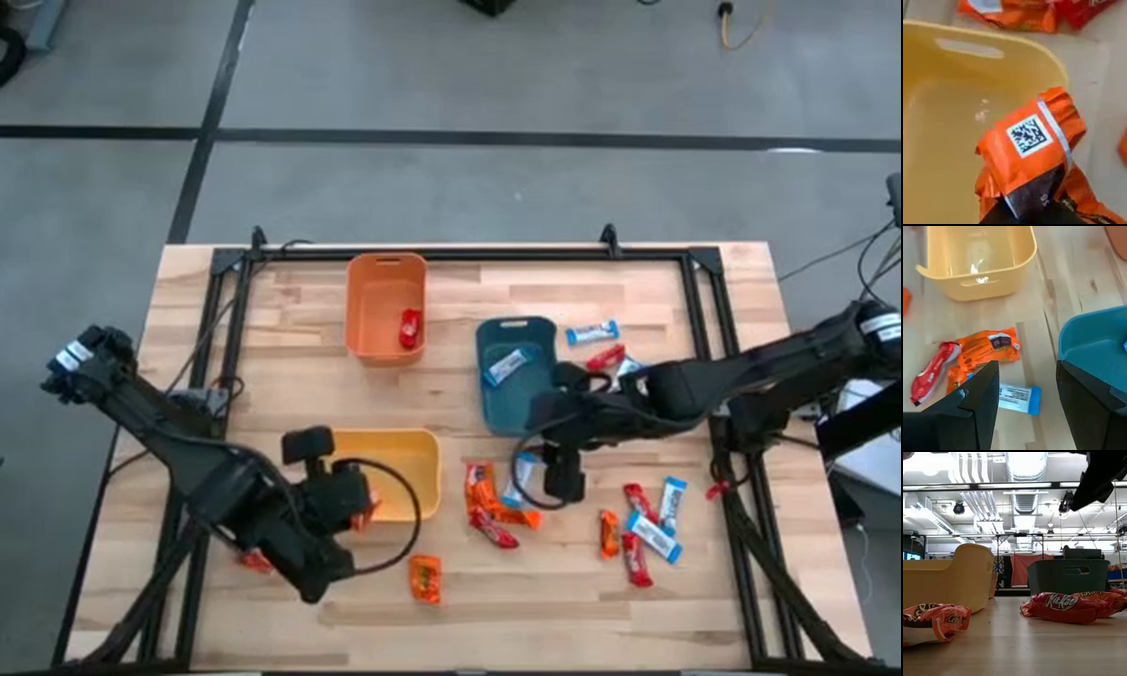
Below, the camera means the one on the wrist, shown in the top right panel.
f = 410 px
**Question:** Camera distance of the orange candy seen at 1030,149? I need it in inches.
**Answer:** 3.6 in

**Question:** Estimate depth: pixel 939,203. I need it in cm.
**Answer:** 30.6 cm

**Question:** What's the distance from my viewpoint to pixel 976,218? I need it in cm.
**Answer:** 30.1 cm

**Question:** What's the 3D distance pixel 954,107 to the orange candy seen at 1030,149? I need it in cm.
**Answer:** 23.8 cm

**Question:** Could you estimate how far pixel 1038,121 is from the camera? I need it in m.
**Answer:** 0.094 m

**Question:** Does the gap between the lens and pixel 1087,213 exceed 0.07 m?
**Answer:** yes

